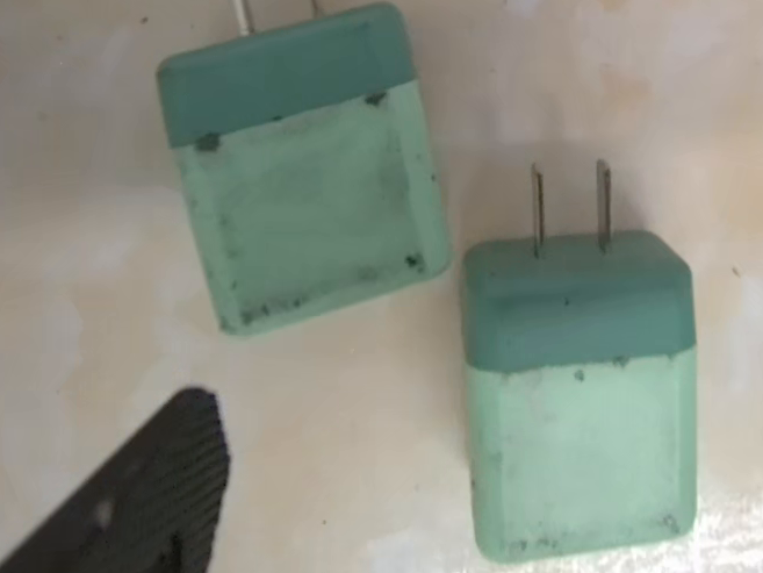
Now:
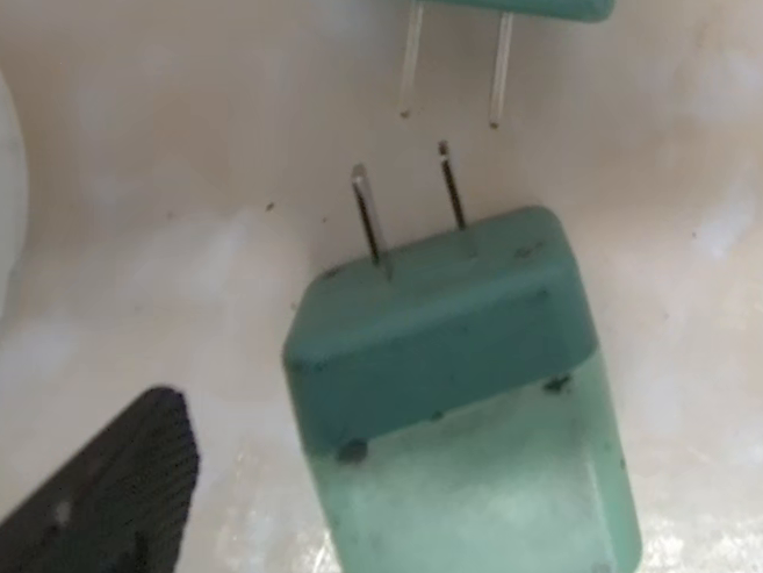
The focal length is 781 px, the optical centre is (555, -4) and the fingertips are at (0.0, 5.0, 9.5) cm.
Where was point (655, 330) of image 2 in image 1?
[484, 82]
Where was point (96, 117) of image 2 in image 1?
out of view
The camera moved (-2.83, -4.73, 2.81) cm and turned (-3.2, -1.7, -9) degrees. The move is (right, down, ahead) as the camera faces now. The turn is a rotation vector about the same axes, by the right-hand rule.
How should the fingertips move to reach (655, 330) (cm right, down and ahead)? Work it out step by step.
Match in image 1: (484, 82)
Lens distortion: small
Without the rotation = (484, 82) rotated by (3.2, 1.7, 9) degrees = (498, 28)
Parallax in y = 28 - 330 = -302 px
Pixels from centre = 28 - (-4) = 32 px
Depth = (focal length * move down - pixels from centre * move ahead) / parallax = (781 * (-4.73) - 32 * 2.81) / (-302) = (-3694.13 - 89.92) / (-302) = -3784.05 / (-302) = 12.5 cm
Right of the camera ≈ 1.6 cm
Down from the camera ≈ 5.0 cm
Offset = (right, down, depth) - fingertips = (1.6, 5.0, 12.5) - (0.0, 5.0, 9.5) = (1.6, 0.0, 3.0) cm
Would closing now pinch that exact spot? no
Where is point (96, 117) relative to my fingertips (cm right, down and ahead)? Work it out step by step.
Match in image 1: out of view, so can't triangulate
Depth by eye ≈ 11.9 cm
Right of the camera = (x - centre x) * depth / focal length = (96 - 555) * 11.9 / 781 = -7.0 cm
Down from the camera = (y - centre y) * depth / focal length = (117 - (-4)) * 11.9 / 781 = 1.8 cm
Offset = (right, down, depth) - fingertips = (-7.0, 1.8, 11.9) - (0.0, 5.0, 9.5) = (-7.0, -3.2, 2.4) cm
Would closing now pinch that exact spot? no
